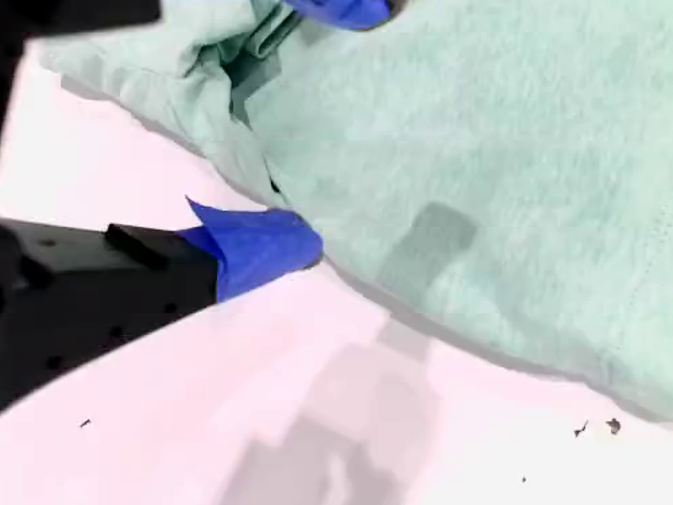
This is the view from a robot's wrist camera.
**Give the depth of the spot at (378, 58) relative to the camera. Answer in inches.**
5.3

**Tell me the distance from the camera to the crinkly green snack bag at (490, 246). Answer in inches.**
No crinkly green snack bag visible.

**Give the pixel coordinates of the cloth.**
(511, 149)

